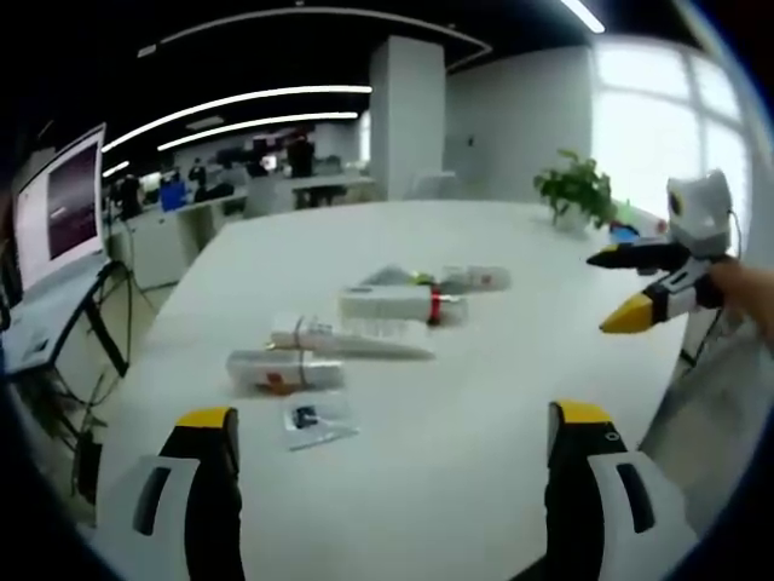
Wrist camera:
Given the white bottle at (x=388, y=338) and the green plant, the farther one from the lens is the green plant.
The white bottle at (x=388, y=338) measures 39 mm across.
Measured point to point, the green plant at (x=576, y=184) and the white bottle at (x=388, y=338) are 959 mm apart.
